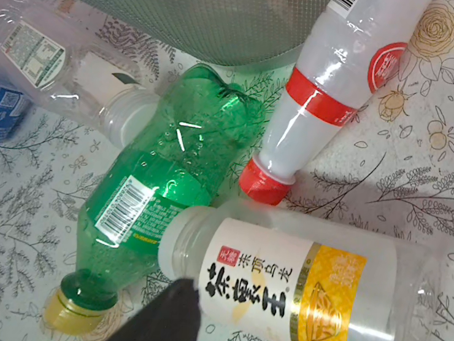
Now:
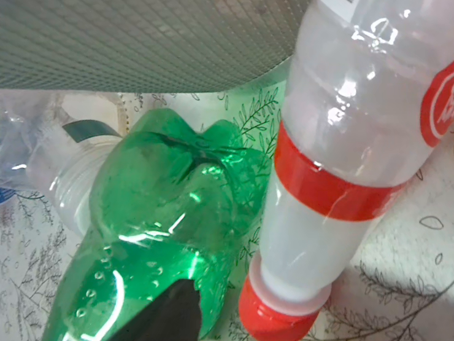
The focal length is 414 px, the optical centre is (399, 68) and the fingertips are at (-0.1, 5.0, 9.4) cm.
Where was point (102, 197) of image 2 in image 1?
[173, 98]
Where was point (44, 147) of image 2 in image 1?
[84, 88]
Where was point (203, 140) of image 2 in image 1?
[230, 85]
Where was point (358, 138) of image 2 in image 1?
[342, 78]
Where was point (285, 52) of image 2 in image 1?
[290, 43]
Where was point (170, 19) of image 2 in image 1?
[238, 4]
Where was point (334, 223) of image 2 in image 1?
[321, 124]
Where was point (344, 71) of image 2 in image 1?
[340, 43]
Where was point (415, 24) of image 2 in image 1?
[373, 24]
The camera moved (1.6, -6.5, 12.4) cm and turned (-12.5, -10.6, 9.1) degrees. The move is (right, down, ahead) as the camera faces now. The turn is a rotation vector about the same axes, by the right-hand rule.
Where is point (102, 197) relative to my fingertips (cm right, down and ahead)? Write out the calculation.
Same point in image 1: (173, 98)
Lens distortion: small
Corrected for the turn = (173, 98) rotated by (12.5, 10.6, -9.1) degrees = (264, 36)
Disparity in x = 264 − 102 = 162 px
Pixels from centre = 264 − 399 = -135 px
Depth = (focal length × move right − pixels from centre × move ahead) / disparity = (414 × 1.6 − (-135) × 12.4) / 162 = (662.4 − (-1674)) / 162 = 2336.4 / 162 = 14.4 cm
Right of the camera ≈ -10.4 cm
Down from the camera ≈ 4.2 cm
From the fingertips = (right, down, depth) − fingertips = (-10.4, 4.2, 14.4) − (-0.1, 5.0, 9.4) = (-10.3, -0.8, 5.0) cm
Is that point where the fingertips would close? no
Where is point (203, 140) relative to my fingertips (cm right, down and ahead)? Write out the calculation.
Same point in image 1: (230, 85)
Lens distortion: small
Corrected for the turn = (230, 85) rotated by (12.5, 10.6, -9.1) degrees = (310, 15)
Disparity in y = 15 − 140 = -125 px
Pixels from centre = 15 − 68 = -53 px
Depth = (focal length × move down − pixels from centre × move ahead) / disparity = (414 × (-6.5) − (-53) × 12.4) / (-125) = (-2691 − (-657.2)) / (-125) = -2033.8 / (-125) = 16.3 cm
Right of the camera ≈ -7.7 cm
Down from the camera ≈ 2.6 cm
From the fingertips = (right, down, depth) − fingertips = (-7.7, 2.6, 16.3) − (-0.1, 5.0, 9.4) = (-7.6, -2.4, 6.9) cm
Is that point where the fingertips would close? no
